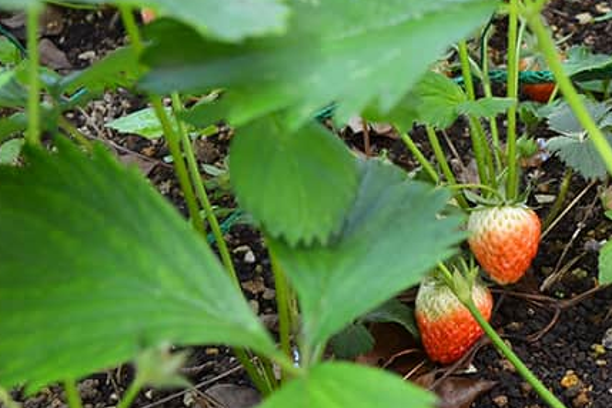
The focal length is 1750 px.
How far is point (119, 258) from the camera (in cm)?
48.3
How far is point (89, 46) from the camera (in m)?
0.83
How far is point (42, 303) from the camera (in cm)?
47.8
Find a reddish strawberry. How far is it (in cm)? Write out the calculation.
Pixel: (448, 320)
Edges: (442, 363), (450, 286)
Size in the image = √((450 − 442)² + (363 − 286)²) = 77 px
Actual size ≈ 2.8 cm
Distance from the camera = focal length × actual size / size in the image = 1750 × 2.8 / 77 = 63.6 cm
